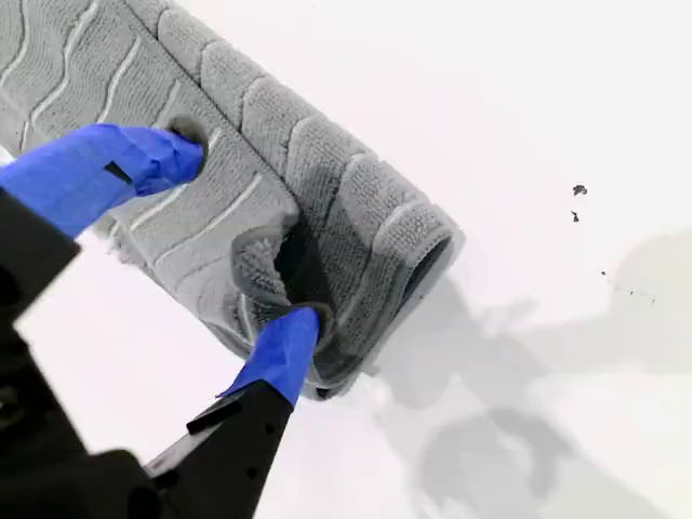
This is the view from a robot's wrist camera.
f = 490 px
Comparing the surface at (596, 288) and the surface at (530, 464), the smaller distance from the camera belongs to the surface at (596, 288).
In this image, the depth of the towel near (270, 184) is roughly 170 mm.
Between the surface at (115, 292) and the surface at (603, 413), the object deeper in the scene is the surface at (115, 292).
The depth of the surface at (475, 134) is 170 mm.
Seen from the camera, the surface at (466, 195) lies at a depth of 177 mm.
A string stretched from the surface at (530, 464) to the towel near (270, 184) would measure 145 mm.
